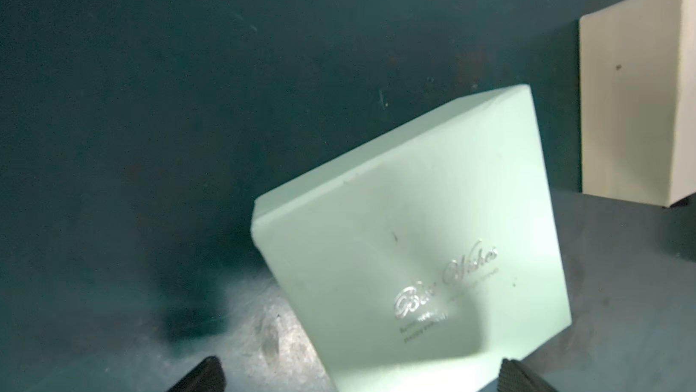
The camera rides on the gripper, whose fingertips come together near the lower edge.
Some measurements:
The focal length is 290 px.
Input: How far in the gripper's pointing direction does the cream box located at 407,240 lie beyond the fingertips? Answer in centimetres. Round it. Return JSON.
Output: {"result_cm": 1}
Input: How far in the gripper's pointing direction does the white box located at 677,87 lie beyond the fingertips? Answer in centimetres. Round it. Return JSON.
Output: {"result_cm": 5}
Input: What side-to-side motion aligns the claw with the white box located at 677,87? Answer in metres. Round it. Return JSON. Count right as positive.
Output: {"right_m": 0.12}
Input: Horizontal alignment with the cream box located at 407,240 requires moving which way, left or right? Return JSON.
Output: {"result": "right"}
